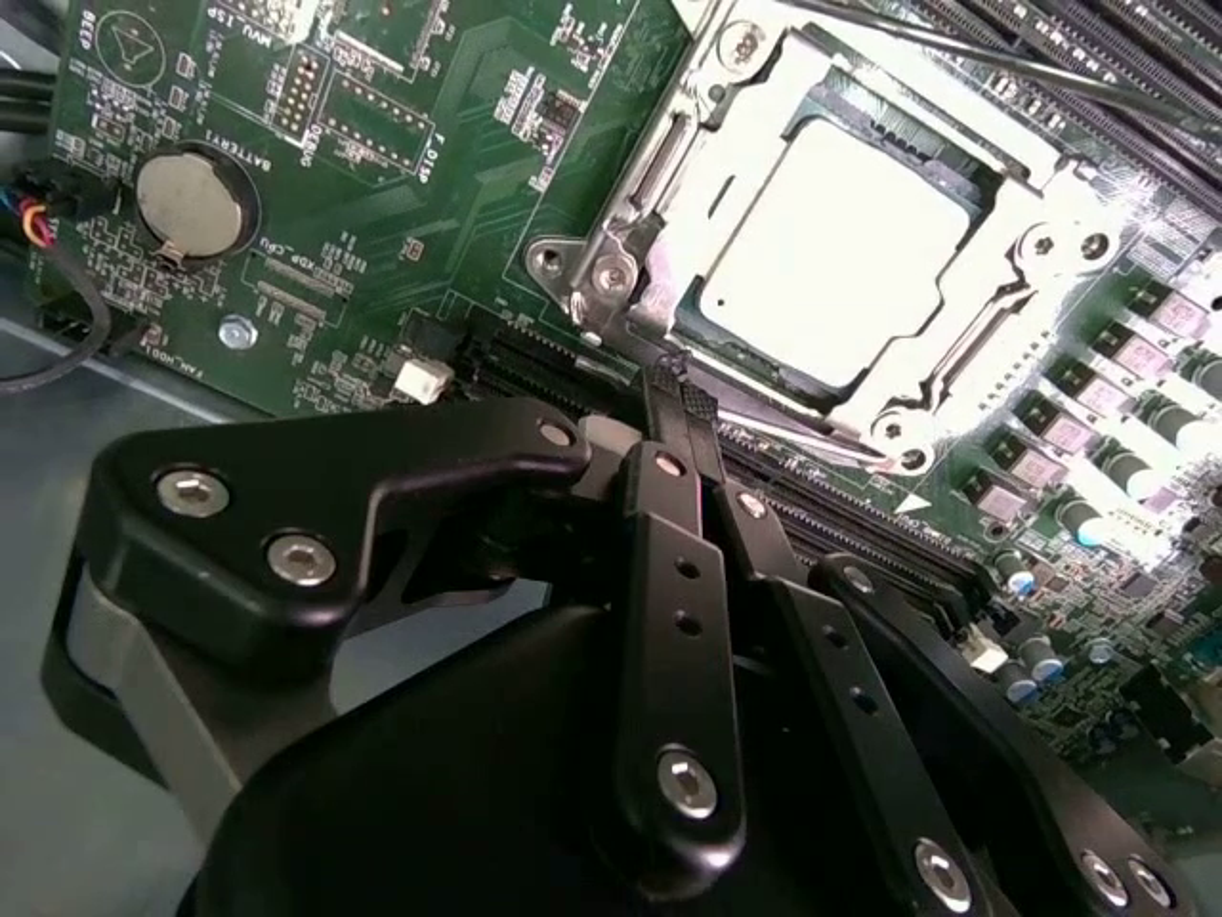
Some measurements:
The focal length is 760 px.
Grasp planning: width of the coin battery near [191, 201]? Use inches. Around 0.9 in, I'd say.
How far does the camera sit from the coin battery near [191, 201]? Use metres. Approximately 0.144 m.
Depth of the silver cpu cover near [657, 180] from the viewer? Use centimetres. The silver cpu cover near [657, 180] sits about 14.0 cm away.
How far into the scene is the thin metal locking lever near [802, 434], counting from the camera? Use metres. About 0.170 m from the camera.
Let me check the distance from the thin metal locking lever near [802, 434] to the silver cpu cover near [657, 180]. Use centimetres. Roughly 6.5 cm in a straight line.
